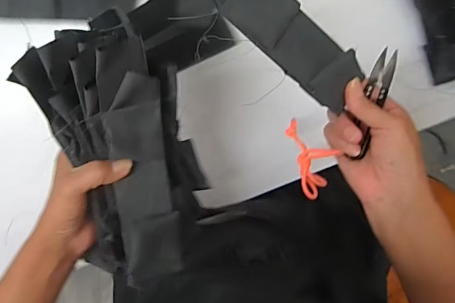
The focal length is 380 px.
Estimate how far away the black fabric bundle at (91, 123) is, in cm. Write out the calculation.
Opposite edges: (70, 30), (175, 273)
True span ≈ 22.9 cm
Span in the image = sqrt((175 - 70)^2 + (273 - 30)^2) = 265 px
Depth = focal length * true span / span in the image = 380 * 22.9 / 265 = 32.8 cm
